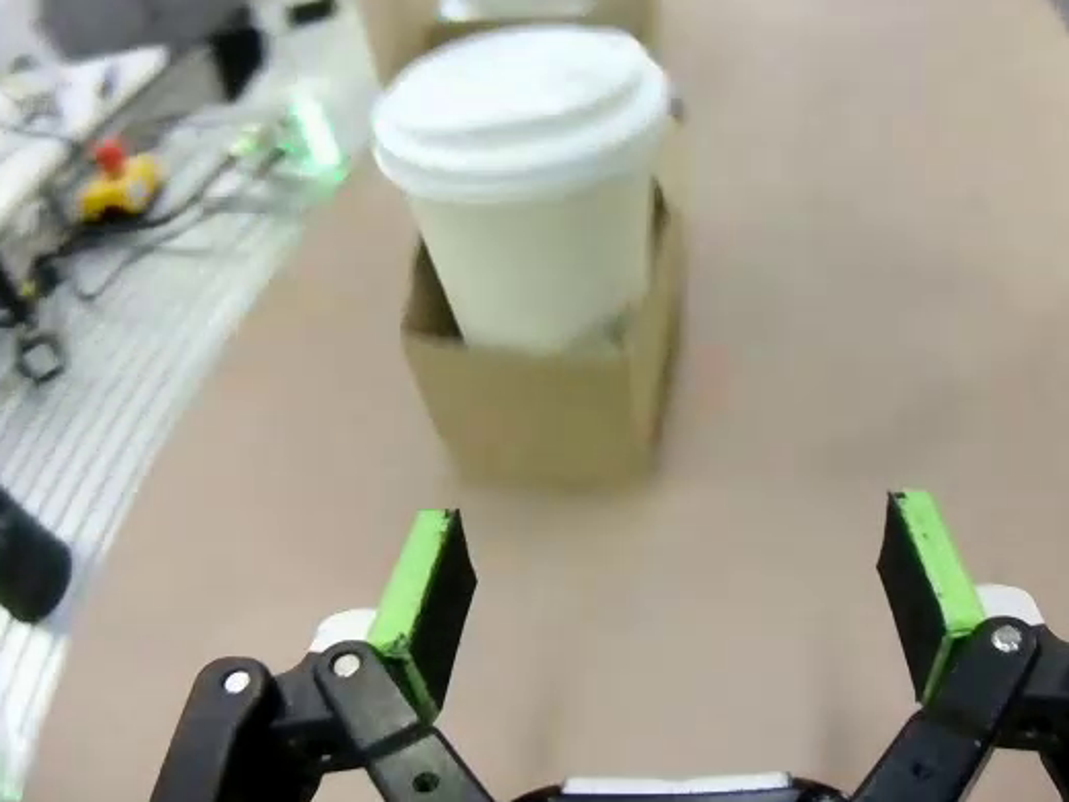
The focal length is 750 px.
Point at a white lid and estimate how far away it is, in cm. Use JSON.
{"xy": [522, 111], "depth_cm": 19.5}
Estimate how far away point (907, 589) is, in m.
0.126
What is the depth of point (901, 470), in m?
0.304
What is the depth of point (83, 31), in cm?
278.5
